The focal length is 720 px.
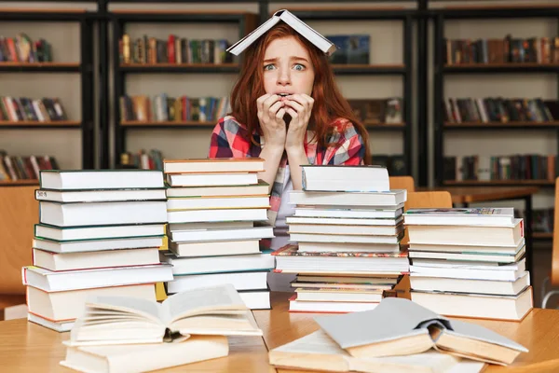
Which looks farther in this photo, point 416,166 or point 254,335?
point 416,166

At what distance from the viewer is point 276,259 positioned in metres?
1.28

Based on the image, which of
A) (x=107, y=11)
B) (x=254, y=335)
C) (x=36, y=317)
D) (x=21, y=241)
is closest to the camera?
(x=254, y=335)

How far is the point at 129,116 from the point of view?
582cm

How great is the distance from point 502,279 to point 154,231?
60cm

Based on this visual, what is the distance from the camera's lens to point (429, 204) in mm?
2100

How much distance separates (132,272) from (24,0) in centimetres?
556

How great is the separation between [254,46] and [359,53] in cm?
418

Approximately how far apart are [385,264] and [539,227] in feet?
16.3

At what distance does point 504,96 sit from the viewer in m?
6.05

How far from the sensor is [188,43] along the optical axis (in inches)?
229

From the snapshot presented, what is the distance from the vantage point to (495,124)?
5.80 m

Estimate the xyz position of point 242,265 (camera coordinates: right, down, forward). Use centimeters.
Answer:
(-7, 14, 131)

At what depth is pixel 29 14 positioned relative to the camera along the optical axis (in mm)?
5832

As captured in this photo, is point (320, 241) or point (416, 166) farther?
point (416, 166)

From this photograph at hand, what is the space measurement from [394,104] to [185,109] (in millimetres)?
1710

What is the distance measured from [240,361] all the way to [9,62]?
5330 millimetres

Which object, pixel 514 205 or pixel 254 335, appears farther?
pixel 514 205

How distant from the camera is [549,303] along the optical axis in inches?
158

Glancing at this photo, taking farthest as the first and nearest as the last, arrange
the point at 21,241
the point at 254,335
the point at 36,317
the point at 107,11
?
the point at 107,11 → the point at 21,241 → the point at 36,317 → the point at 254,335

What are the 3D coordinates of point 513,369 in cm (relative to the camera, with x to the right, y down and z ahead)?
(31, 25, 96)

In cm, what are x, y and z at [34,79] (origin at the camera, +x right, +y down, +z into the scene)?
(-206, -90, 603)

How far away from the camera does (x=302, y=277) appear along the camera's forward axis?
130 cm
